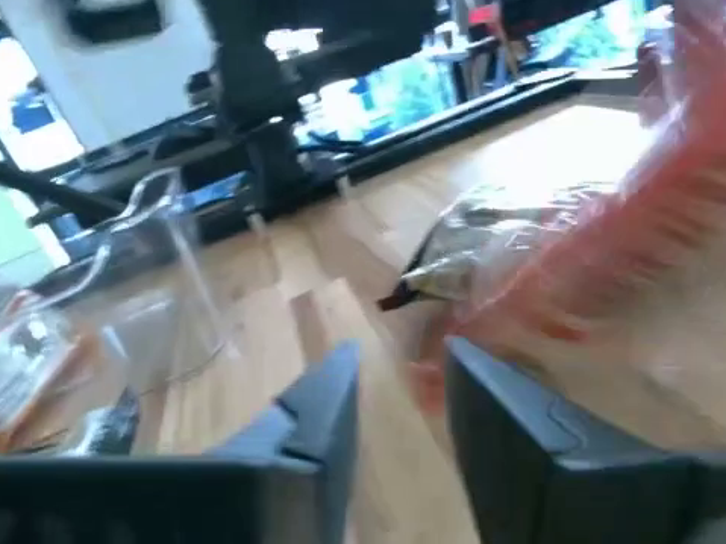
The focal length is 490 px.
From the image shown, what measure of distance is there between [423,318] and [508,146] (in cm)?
30.0

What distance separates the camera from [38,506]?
3.5 centimetres

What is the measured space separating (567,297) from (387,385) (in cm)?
9.4

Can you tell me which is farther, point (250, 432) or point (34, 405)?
point (34, 405)

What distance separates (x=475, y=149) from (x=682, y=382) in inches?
15.51

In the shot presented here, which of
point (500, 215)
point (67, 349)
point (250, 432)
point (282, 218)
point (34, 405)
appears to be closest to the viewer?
point (250, 432)

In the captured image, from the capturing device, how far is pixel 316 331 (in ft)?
1.02

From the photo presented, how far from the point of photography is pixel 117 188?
2.700 feet

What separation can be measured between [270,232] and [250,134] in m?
0.11

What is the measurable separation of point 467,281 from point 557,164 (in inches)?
8.81

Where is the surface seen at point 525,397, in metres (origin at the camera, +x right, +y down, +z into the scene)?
(0.024, 0.019, 0.074)

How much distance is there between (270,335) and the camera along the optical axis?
1.069ft

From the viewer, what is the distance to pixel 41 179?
50.0 centimetres

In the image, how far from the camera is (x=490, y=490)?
77 mm

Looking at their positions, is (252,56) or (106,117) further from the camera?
(106,117)

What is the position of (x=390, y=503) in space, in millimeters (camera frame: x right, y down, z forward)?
(10, 86, 182)

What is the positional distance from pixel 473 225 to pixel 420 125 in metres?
0.40

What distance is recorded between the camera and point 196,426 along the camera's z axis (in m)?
0.26

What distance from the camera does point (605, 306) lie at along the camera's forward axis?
23.6cm

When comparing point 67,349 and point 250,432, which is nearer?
point 250,432

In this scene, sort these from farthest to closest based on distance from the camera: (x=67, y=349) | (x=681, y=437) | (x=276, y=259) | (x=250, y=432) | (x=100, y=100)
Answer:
(x=100, y=100)
(x=276, y=259)
(x=67, y=349)
(x=681, y=437)
(x=250, y=432)

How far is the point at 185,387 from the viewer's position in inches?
11.93

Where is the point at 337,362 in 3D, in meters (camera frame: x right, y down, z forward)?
(-0.005, 0.016, 0.089)
